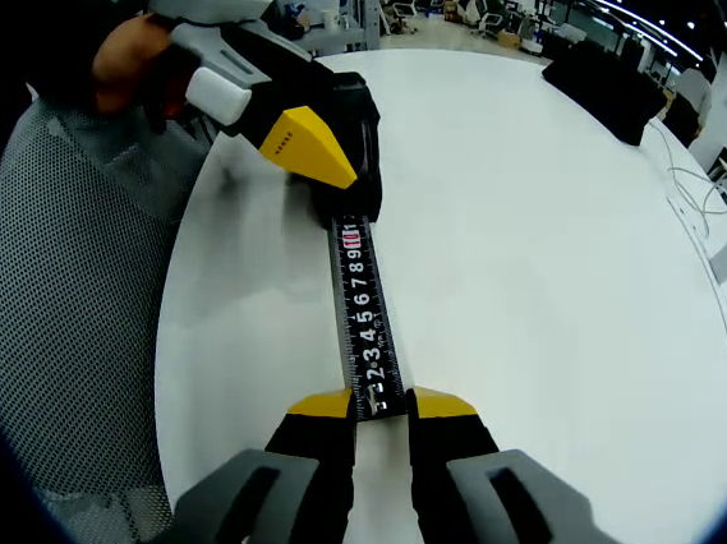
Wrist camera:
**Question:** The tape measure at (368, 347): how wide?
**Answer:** Roughly 2.3 cm

